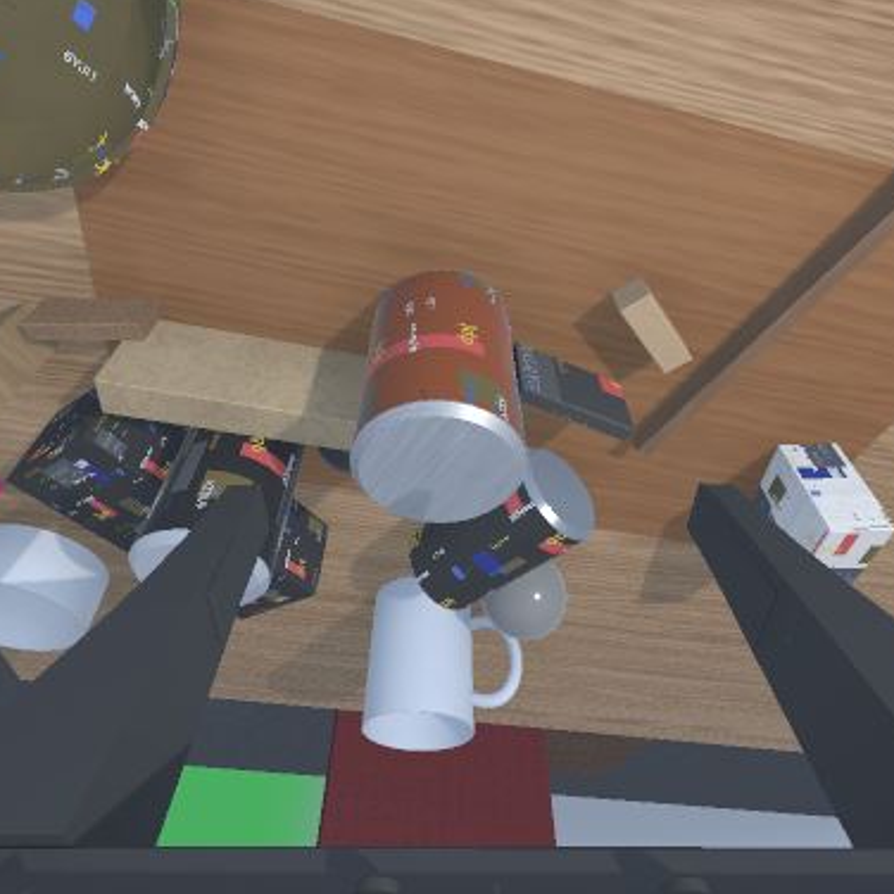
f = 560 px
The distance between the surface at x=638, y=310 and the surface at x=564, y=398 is 5.8 centimeters.
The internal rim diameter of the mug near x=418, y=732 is 8.5 centimeters.
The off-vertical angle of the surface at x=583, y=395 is 1 degree.
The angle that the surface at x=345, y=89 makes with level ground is 0 degrees.
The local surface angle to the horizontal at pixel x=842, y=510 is 90 degrees.
